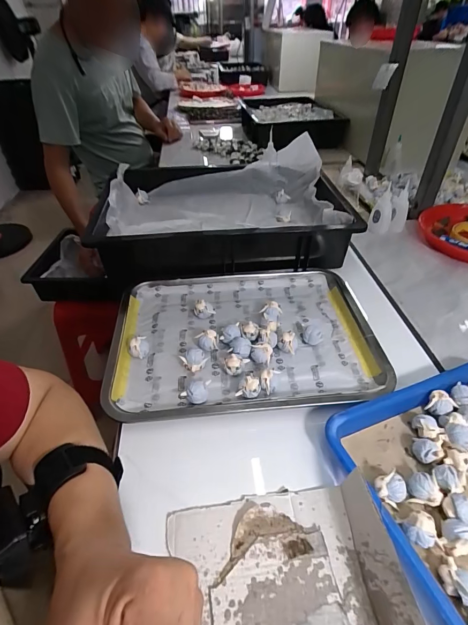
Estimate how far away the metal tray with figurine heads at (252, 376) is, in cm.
48.3
